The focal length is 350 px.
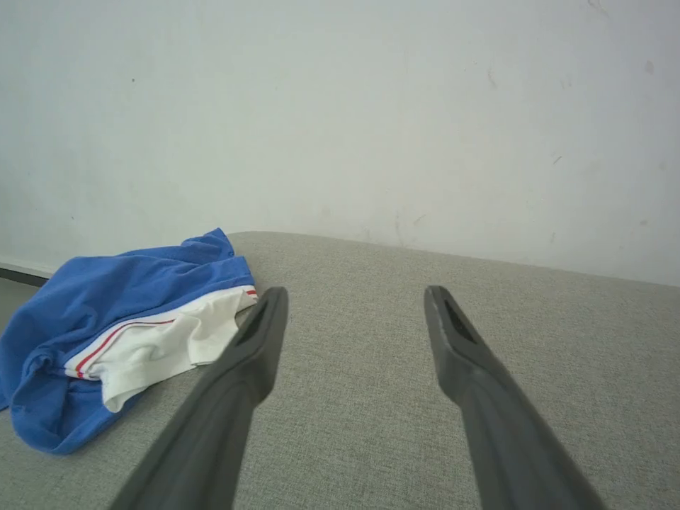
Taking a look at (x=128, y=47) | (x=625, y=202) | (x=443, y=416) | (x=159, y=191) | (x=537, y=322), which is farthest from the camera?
(x=159, y=191)

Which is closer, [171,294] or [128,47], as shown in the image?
[171,294]

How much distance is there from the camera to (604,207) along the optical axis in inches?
19.85

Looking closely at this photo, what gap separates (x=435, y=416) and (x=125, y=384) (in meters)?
0.219

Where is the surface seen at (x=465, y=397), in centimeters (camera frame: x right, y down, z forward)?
(2.6, 3.0, 7.3)

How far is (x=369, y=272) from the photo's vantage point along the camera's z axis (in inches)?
16.77

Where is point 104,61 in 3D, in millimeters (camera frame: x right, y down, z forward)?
(-441, -363, 662)

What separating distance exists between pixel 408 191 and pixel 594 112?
29.4 centimetres

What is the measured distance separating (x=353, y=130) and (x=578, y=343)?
0.445 m

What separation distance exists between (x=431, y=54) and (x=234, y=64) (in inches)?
12.79

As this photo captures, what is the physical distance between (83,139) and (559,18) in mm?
911

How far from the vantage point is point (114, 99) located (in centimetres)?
69.7

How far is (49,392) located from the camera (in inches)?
10.41

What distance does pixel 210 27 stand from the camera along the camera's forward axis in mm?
572

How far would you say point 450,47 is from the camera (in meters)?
0.476

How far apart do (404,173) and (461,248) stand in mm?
170

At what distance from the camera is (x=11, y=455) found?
0.254 m

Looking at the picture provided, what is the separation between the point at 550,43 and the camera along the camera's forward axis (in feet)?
1.422

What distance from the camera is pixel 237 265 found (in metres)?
0.389

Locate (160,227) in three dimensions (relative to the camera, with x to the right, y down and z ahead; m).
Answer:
(-0.409, -0.063, 0.829)

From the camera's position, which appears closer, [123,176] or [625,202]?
[625,202]

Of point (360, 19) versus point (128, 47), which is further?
point (128, 47)

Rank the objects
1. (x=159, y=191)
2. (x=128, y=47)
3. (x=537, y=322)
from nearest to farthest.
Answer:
(x=537, y=322) → (x=128, y=47) → (x=159, y=191)
